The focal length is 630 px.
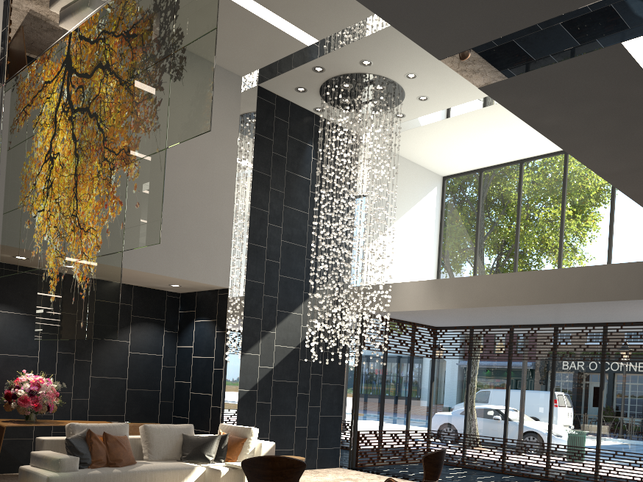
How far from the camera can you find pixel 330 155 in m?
10.7

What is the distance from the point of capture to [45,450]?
258 inches

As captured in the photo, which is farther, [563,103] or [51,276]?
[51,276]

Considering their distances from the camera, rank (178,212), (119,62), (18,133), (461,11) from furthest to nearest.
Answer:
(178,212) → (18,133) → (119,62) → (461,11)

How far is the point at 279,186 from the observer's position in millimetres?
10447

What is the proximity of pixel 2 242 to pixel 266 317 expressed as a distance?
4.70 meters

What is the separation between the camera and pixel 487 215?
41.9 feet

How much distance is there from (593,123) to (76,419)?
26.3 ft

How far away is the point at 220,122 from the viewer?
979cm

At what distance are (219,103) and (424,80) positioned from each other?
9.77 feet

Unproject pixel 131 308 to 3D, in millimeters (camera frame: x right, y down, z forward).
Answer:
(-2898, 1034, 9736)

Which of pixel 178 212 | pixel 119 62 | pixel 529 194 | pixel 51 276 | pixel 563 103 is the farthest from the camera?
pixel 529 194

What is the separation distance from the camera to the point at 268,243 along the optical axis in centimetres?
1015

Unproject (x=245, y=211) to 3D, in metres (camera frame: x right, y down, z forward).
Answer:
(-1.14, -0.42, 9.90)

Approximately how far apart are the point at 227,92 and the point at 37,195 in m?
4.99

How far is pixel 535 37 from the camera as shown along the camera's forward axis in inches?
102

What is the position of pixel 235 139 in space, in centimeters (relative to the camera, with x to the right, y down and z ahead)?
(-126, -145, 995)

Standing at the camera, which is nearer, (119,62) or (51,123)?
(119,62)

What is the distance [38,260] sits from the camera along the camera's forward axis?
5169 mm

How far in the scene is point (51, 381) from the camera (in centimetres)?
801

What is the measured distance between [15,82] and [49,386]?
12.4ft

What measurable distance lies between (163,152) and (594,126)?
2.39 metres
